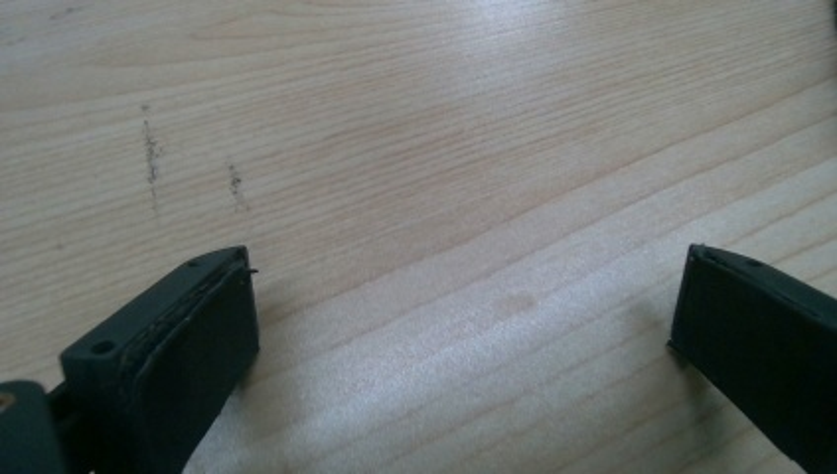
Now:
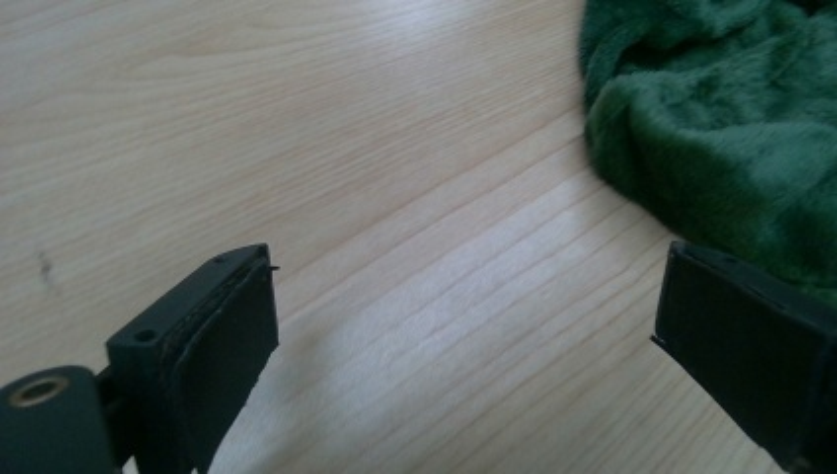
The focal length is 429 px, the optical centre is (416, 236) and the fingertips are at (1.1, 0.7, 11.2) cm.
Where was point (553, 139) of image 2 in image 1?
[809, 109]
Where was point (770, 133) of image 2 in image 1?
out of view
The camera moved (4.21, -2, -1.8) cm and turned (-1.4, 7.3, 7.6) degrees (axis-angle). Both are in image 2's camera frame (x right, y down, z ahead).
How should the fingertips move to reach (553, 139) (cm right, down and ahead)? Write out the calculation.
Match in image 1: (809, 109)
Lens distortion: small
Corrected for the turn = (809, 109) rotated by (1.4, -7.3, -7.6) degrees = (703, 67)
Shift in x = 703 - 553 = 150 px
Pixels from centre = 703 - 416 = 287 px
Depth = (focal length * move right - pixels from centre * move ahead) / shift = (429 * 4.21 - 287 * (-1.8)) / 150 = (1806.09 - (-516.6)) / 150 = 2322.69 / 150 = 15.5 cm
Right of the camera = (x - centre x) * depth / focal length = (553 - 416) * 15.5 / 429 = 4.9 cm
Down from the camera = (y - centre y) * depth / focal length = (139 - 236) * 15.5 / 429 = -3.5 cm
From the fingertips = (right, down, depth) - fingertips = (4.9, -3.5, 15.5) - (1.1, 0.7, 11.2) = (3.8, -4.2, 4.3) cm
Between the fingers? no
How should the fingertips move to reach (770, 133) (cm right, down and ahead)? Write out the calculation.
Match in image 1: out of view, so can't triangulate
Depth: about 12.2 cm
Right of the camera: about 10.2 cm
Down from the camera: about -3.0 cm
From the fingertips = (right, down, depth) - fingertips = (10.2, -3.0, 12.2) - (1.1, 0.7, 11.2) = (9.1, -3.7, 1.0) cm
Between the fingers? no
